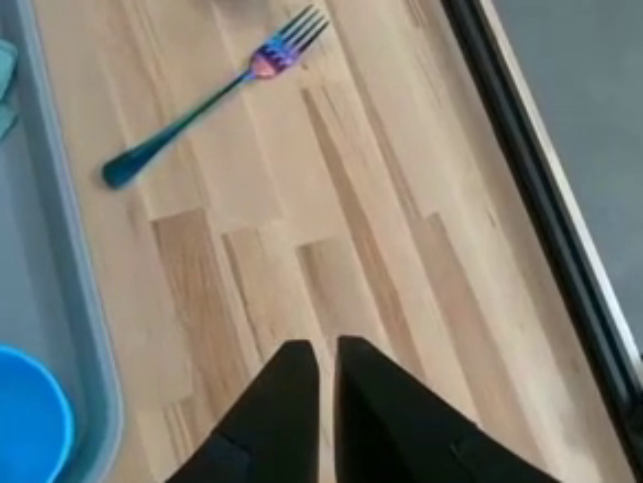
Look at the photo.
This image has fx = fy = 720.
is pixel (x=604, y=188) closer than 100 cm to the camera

No

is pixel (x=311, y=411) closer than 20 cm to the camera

Yes

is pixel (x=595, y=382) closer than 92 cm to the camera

Yes

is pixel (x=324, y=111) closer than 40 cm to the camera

No

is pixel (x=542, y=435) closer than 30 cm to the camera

No

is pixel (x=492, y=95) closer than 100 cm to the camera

Yes

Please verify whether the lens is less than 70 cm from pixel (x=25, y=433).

Yes

